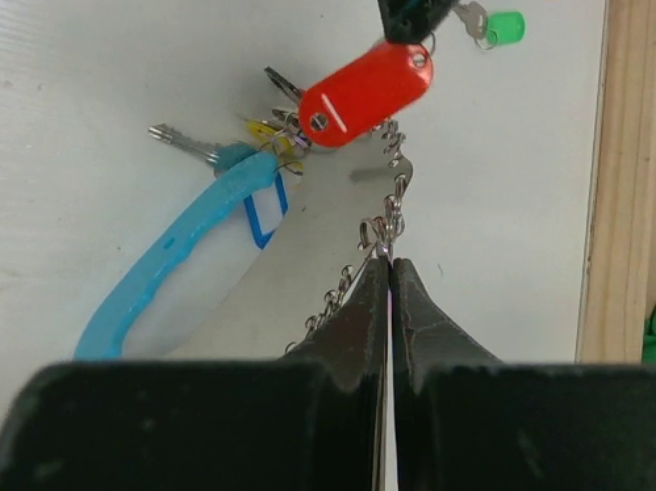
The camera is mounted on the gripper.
If this image were split down the middle into two tiles, which tile would lack the light-blue handle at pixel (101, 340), left or right?
1: left
2: right
2
Drag the light-blue handle horizontally toward the nearest side edge of the frame. Which of its sides is at the front, left or right?
1: left
2: right
1
